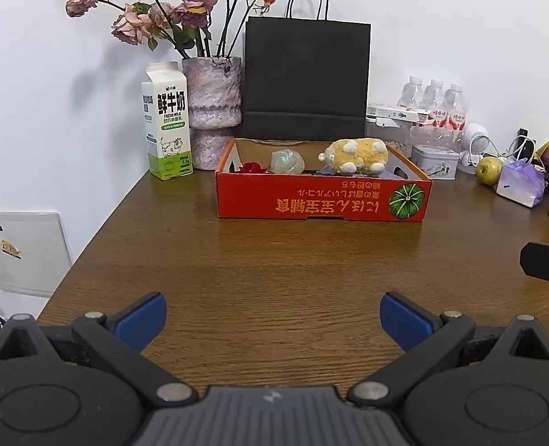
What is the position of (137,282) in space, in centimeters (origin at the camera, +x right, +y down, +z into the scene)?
(-15.4, 6.8, 35.1)

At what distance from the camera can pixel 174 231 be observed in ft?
1.514

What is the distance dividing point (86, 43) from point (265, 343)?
804mm

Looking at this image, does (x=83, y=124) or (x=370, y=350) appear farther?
(x=83, y=124)

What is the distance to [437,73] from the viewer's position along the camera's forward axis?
28.43 inches

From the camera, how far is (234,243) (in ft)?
1.437

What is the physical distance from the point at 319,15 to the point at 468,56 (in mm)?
416

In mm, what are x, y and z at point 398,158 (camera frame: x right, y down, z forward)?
(238, -123, 602)

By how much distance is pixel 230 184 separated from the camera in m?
0.470

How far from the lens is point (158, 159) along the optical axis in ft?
2.059

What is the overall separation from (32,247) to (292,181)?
0.917 metres

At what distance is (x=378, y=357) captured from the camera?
0.265 m

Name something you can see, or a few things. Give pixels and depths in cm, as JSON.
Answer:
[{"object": "tin", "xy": [435, 162], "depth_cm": 68.6}, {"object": "red cardboard box", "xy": [322, 200], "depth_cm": 48.3}, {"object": "yellow plush toy", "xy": [358, 155], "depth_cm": 48.7}, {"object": "milk carton", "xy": [168, 122], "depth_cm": 60.3}, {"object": "apple", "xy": [489, 170], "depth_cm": 65.9}, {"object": "black paper bag", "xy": [307, 79], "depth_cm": 62.8}]

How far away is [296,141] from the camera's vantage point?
67.7 centimetres

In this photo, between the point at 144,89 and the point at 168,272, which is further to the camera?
the point at 144,89

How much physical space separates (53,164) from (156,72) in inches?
18.28

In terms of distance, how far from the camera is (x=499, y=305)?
12.38 inches

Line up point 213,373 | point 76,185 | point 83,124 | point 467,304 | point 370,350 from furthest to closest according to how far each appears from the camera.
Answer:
point 76,185 → point 83,124 → point 467,304 → point 370,350 → point 213,373
